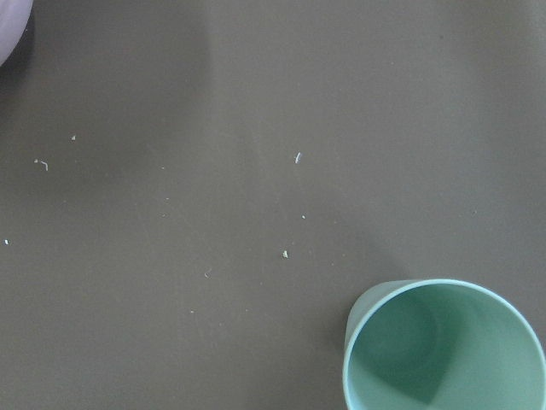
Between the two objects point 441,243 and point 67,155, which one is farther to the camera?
point 67,155

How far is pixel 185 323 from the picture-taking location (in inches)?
9.57

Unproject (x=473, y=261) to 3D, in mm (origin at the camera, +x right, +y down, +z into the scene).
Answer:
(118, 32, 234)

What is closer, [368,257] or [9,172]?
[368,257]

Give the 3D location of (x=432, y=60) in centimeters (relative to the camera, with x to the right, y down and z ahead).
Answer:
(9.9, -9.1, 24.5)

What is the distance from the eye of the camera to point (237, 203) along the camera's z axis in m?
0.247

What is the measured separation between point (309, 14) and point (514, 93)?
135 millimetres

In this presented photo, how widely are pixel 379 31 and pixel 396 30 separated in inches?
0.41

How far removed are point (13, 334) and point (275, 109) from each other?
21.9cm

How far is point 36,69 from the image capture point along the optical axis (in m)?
0.264

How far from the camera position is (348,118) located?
246 millimetres

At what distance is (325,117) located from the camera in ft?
0.810

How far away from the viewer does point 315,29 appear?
0.252 metres

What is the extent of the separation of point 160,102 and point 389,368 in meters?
0.215

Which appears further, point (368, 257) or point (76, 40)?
point (76, 40)

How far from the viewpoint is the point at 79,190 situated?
0.255 m

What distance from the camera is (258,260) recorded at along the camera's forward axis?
24.3cm

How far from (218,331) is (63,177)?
0.461ft

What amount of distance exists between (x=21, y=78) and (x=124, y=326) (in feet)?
0.585

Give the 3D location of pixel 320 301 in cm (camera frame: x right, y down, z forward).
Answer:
(2.8, 5.6, 23.8)

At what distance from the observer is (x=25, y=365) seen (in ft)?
0.814
